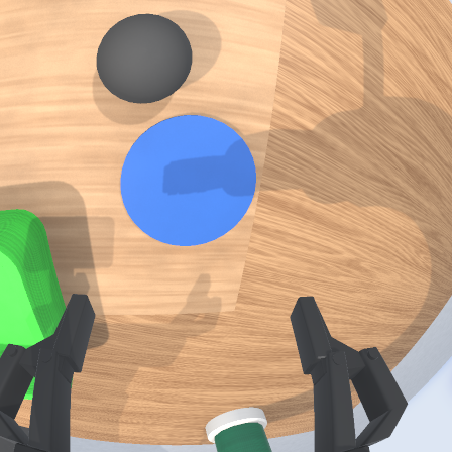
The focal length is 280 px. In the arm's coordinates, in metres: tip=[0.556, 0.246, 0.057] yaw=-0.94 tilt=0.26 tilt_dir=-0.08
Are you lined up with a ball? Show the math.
Ball: pixel (143, 59)
Spot straight below the gripper: (171, 219)
Error right in the picture ~ -0.015 m
Error up in the picture ~ 0.094 m
Picture right, in the arm's axes = (cos(yaw), sin(yaw)) = (cos(-0.94), sin(-0.94)) = (0.590, -0.808)
Picture up, in the arm's axes = (-sin(yaw), cos(yaw)) = (0.808, 0.590)
Move = error right * picture right + error up * picture up = -0.015 * (0.590, -0.808) + 0.094 * (0.808, 0.590) = (0.067, 0.068) m
Goal = tip + move = (0.556, 0.246) + (0.067, 0.068) = (0.623, 0.314) m
Distance to move = sqrt(0.067**2 + 0.068**2) = 0.095 m
Lined up (within 0.02 m)? 0.095 >= 0.02, so no
